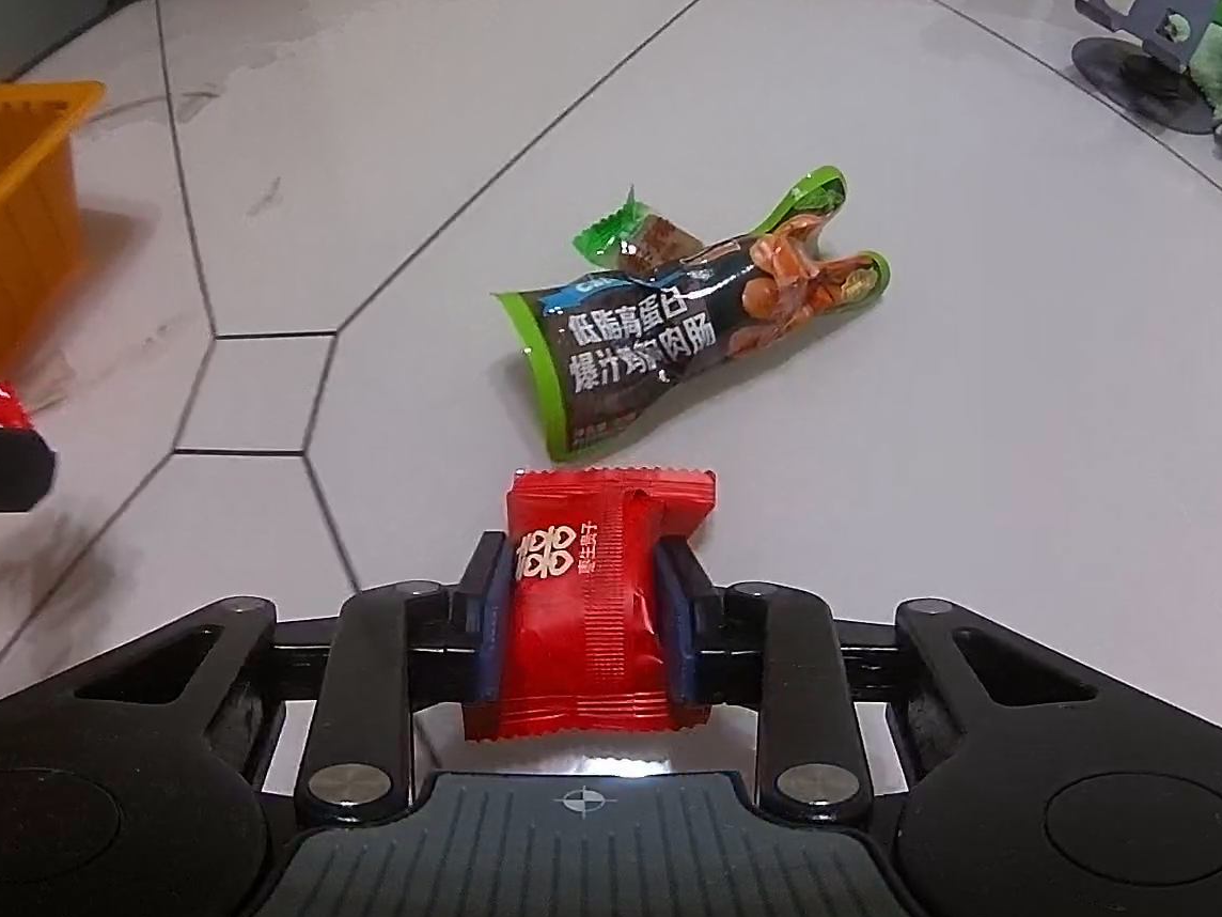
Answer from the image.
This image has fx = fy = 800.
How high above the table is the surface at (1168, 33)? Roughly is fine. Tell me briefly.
Its height is 42 mm.
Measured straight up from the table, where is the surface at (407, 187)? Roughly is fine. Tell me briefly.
Its height is 0 mm.
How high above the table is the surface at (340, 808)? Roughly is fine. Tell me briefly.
It's 112 mm up.
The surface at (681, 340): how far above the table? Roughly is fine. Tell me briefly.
It's 24 mm up.
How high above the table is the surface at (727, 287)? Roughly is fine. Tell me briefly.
Its height is 31 mm.
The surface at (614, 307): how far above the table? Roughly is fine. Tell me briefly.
It's 32 mm up.
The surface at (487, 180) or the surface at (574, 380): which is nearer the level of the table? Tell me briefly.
The surface at (487, 180) is lower.
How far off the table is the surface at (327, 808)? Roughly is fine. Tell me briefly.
It's 112 mm up.
